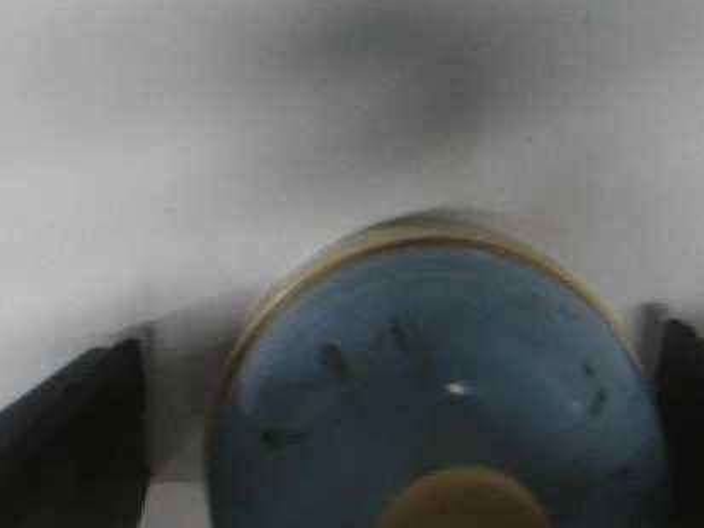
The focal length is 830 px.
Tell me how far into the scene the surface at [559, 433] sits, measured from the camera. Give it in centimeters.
about 9.1 centimeters
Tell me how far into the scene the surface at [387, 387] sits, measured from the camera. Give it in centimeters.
about 8.8 centimeters
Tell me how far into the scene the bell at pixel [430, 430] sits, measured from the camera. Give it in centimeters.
about 8.7 centimeters
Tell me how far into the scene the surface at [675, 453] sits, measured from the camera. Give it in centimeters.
about 10.5 centimeters
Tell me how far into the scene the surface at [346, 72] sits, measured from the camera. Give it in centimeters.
about 12.6 centimeters
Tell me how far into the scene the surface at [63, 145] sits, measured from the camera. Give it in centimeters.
about 12.8 centimeters
